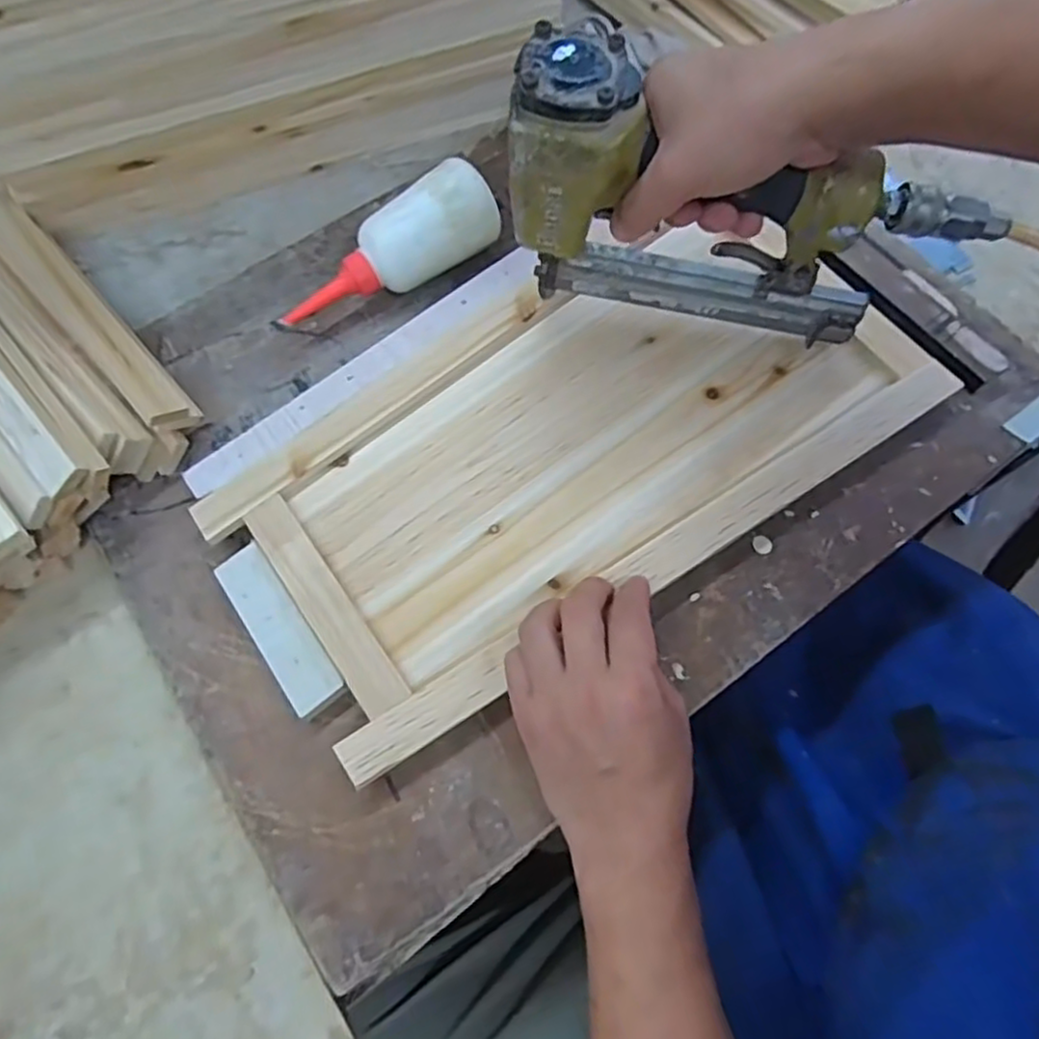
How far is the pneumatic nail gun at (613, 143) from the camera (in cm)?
38.5
